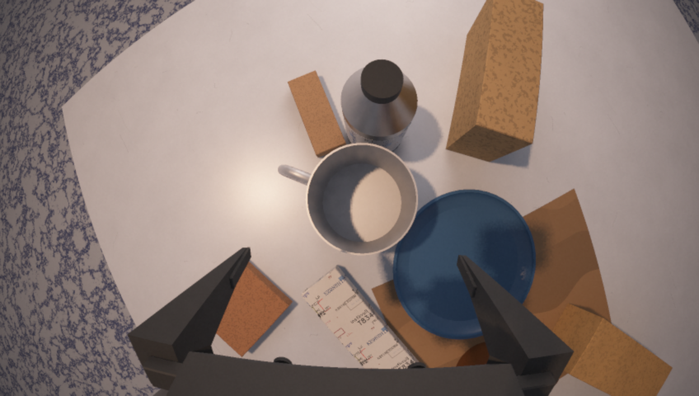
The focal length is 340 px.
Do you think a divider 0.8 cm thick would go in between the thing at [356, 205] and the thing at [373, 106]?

nope

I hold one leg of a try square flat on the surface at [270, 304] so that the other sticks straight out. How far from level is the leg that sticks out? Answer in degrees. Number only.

90

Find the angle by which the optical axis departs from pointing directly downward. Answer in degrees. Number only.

4

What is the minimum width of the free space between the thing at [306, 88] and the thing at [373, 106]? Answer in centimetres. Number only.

0.4

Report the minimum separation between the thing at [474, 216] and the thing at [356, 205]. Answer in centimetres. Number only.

0.8

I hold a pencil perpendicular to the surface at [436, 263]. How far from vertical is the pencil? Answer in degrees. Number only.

0

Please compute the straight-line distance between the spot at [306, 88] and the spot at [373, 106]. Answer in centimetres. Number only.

14.3

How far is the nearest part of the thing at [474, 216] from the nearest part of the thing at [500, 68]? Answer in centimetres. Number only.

3.6

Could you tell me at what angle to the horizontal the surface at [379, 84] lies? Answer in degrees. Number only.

0

